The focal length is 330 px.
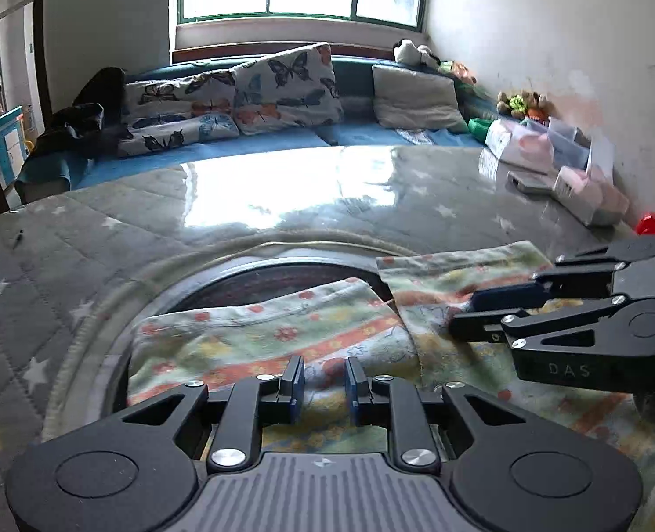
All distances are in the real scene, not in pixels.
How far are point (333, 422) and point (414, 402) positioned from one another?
8.1cm

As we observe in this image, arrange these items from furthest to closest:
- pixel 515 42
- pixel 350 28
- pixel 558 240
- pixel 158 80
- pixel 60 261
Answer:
pixel 350 28, pixel 515 42, pixel 158 80, pixel 558 240, pixel 60 261

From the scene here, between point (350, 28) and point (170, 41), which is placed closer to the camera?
point (170, 41)

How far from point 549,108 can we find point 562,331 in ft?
7.060

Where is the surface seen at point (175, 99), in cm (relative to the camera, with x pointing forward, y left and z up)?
(136.6, 75.6, 85.1)

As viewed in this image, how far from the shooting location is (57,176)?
2.784 ft

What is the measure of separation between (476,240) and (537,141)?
0.360m

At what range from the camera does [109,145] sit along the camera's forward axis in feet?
3.889

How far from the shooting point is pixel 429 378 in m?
0.171

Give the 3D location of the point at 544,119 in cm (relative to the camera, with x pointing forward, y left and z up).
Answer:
(151.5, -131.0, 91.3)

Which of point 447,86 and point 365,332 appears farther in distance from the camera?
point 447,86

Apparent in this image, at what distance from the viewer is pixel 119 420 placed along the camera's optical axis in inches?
2.50

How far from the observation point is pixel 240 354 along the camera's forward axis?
0.177 metres

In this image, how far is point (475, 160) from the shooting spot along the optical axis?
0.479 meters

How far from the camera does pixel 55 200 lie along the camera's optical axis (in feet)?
1.030

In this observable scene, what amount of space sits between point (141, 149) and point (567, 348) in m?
1.613

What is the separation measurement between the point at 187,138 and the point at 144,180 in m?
1.180

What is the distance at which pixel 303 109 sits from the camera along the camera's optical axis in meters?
1.610

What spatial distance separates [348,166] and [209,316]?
272mm

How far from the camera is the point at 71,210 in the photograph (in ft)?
0.965

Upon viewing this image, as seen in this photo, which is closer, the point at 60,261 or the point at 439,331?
the point at 439,331

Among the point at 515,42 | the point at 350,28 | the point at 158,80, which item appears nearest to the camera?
the point at 158,80

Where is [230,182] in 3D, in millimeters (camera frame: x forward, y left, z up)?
(344, 107, 93)
